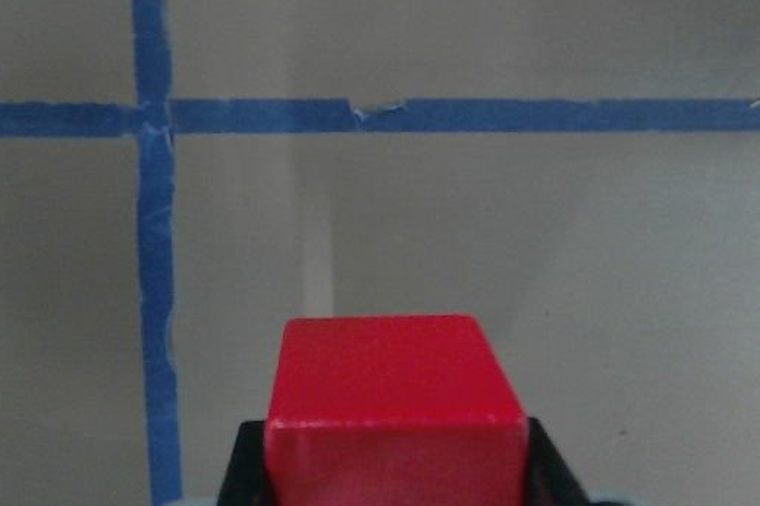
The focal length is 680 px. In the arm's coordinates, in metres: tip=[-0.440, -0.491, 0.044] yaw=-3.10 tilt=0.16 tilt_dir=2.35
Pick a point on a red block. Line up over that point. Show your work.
Red block: pixel (396, 436)
Where the gripper would land: (386, 456)
Error right in the picture: about -0.001 m
Error up in the picture: about 0.017 m
Picture right, in the arm's axes = (cos(yaw), sin(yaw)) = (cos(-3.10), sin(-3.10)) = (-0.999, -0.042)
Picture up, in the arm's axes = (-sin(yaw), cos(yaw)) = (0.042, -0.999)
Move = error right * picture right + error up * picture up = -0.001 * (-0.999, -0.042) + 0.017 * (0.042, -0.999) = (0.002, -0.017) m
New position = tip + move = (-0.440, -0.491) + (0.002, -0.017) = (-0.438, -0.508) m
Length of the move = sqrt(0.002^2 + (-0.017)^2) = 0.017 m
Lined up before the move (within 0.02 m)? 0.017 < 0.02, so yes
